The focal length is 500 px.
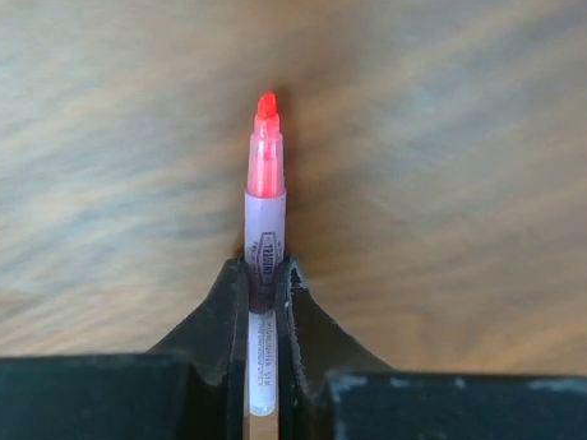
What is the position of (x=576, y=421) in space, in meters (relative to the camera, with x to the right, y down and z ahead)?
(0.018, 0.013, 0.033)

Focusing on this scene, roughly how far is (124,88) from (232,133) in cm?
3.1

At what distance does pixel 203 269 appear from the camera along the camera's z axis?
154 mm

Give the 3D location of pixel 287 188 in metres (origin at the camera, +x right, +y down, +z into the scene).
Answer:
(-0.002, -0.009, 0.141)

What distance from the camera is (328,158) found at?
137 mm

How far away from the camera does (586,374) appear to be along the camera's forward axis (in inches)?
6.93

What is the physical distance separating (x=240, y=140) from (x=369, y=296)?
0.063 m

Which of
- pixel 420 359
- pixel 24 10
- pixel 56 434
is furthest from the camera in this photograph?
pixel 420 359

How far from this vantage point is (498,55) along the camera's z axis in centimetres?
12.4

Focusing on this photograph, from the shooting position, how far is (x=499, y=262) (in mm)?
151

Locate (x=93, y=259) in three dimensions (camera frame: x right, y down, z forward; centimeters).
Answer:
(-6.2, 1.2, 15.3)

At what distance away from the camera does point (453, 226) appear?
0.480 ft

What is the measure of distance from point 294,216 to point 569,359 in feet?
0.341

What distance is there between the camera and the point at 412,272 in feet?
0.504

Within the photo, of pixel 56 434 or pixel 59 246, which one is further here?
pixel 59 246

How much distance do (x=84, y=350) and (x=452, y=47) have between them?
149 millimetres

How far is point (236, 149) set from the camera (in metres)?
0.136

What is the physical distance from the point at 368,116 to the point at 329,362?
7.5 cm

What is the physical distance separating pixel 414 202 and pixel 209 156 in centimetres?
5.8

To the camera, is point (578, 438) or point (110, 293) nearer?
point (578, 438)

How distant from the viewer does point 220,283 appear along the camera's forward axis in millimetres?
118

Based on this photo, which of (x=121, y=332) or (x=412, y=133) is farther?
(x=121, y=332)

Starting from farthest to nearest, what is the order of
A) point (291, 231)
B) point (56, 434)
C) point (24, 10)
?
point (291, 231)
point (24, 10)
point (56, 434)
